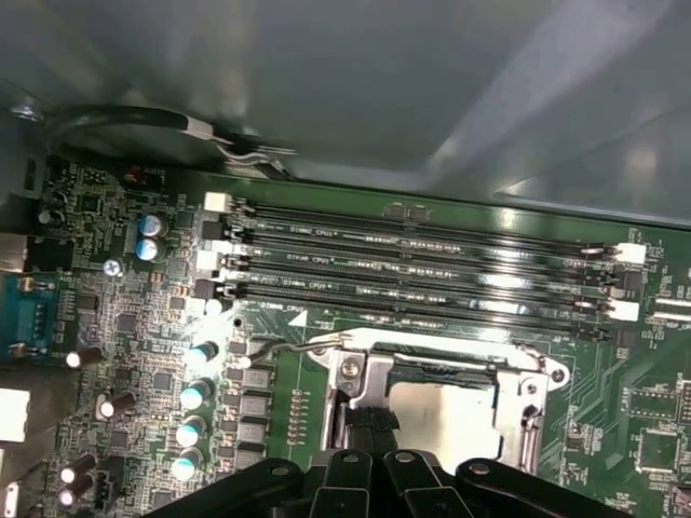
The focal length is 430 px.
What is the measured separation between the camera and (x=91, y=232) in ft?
0.545

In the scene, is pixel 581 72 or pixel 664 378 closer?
pixel 581 72

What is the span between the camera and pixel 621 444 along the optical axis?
6.71 inches

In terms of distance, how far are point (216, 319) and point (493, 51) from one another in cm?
13.5

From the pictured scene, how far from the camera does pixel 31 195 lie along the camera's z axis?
12.8 centimetres

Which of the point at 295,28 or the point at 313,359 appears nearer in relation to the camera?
the point at 295,28

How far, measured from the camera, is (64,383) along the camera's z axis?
0.155 metres

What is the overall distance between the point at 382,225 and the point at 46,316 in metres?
0.134

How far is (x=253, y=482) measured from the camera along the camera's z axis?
99mm

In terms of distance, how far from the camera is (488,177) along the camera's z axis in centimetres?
13.4

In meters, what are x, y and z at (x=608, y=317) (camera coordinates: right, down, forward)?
(0.097, 0.019, 0.155)

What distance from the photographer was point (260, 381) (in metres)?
0.161

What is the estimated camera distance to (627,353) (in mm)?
170

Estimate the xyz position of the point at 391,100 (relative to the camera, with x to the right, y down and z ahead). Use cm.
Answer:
(1.1, -3.6, 9.4)

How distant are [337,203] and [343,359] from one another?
0.060 m

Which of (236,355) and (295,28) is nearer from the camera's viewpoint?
(295,28)

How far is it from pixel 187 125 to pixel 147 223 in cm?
5.5

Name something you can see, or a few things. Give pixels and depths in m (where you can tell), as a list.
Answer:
- black cable (131, 118)
- cpu (448, 414): 0.161 m
